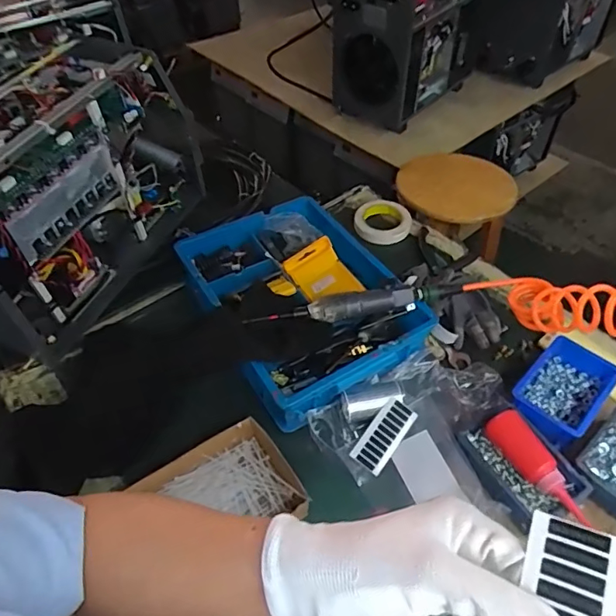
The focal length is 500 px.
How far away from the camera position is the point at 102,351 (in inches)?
31.52

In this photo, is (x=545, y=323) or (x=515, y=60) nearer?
(x=545, y=323)

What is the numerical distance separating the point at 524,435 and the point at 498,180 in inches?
29.16

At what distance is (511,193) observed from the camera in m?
1.160

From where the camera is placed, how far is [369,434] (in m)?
0.682

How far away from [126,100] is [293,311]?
44.5 centimetres

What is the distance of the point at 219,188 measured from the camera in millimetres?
1146

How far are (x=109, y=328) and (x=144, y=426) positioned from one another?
6.89 inches

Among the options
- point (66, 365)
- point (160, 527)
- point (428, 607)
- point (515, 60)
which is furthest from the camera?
point (515, 60)

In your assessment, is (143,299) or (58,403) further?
(143,299)

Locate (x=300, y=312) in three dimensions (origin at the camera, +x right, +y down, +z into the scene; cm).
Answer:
(-1.1, 0.6, 74.7)

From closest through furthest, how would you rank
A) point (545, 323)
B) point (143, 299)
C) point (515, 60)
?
point (545, 323) < point (143, 299) < point (515, 60)

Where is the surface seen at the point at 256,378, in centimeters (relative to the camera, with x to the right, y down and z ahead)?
(-7.2, 9.9, 69.6)

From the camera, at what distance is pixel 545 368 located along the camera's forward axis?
752 mm

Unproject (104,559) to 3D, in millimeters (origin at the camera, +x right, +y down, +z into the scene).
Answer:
(-132, 164, 325)

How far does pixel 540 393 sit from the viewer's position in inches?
28.78

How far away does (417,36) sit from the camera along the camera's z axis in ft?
4.910

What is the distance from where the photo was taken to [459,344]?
31.39 inches

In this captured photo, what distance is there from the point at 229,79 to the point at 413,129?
3.250ft

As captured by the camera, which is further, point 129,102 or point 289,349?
point 129,102

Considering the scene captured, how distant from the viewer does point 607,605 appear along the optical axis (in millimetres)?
234

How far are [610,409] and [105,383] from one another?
70.7 cm

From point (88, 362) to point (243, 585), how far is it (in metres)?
0.596
